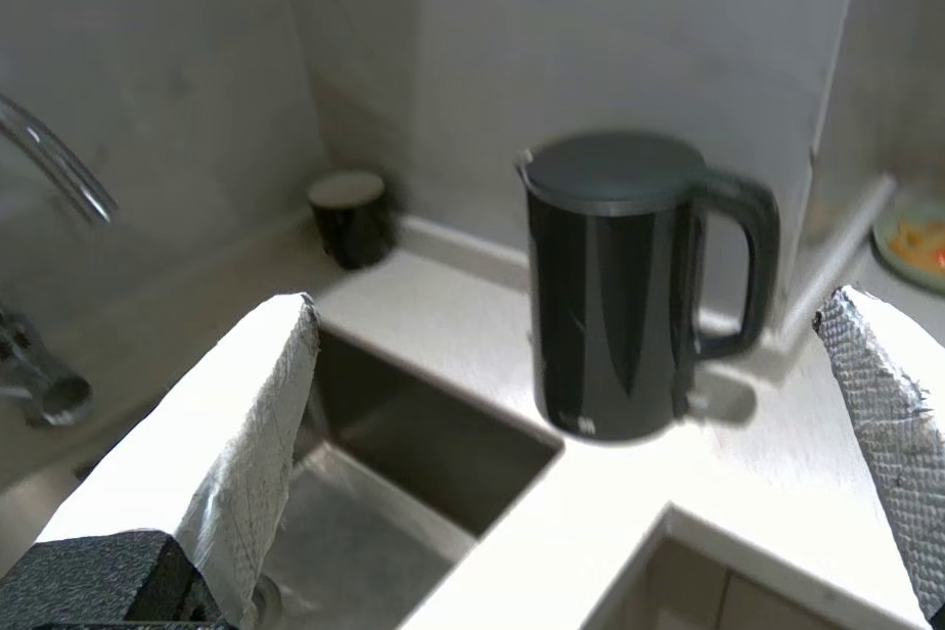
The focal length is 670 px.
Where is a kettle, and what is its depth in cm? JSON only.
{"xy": [626, 190], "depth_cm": 42.1}
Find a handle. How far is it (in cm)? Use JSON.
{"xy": [739, 200], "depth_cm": 41.6}
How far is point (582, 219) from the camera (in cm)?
41.8
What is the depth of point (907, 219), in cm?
76.9
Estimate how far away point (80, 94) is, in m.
0.548
